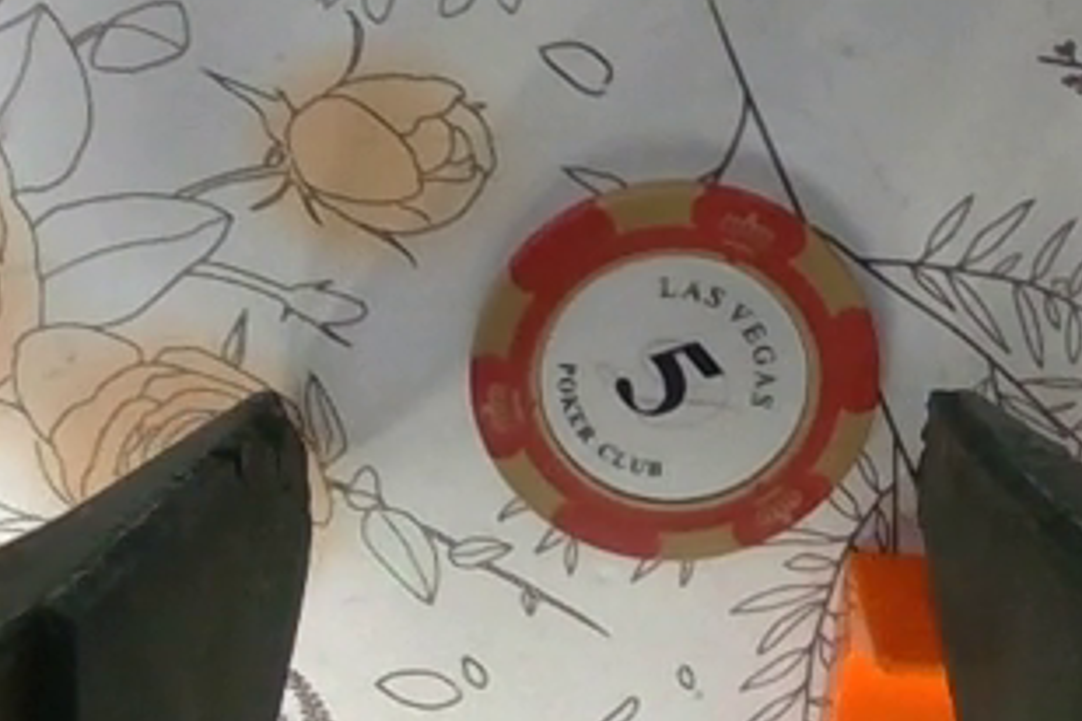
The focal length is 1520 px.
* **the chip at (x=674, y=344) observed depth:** 15.0 centimetres
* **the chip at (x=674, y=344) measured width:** 4.0 centimetres
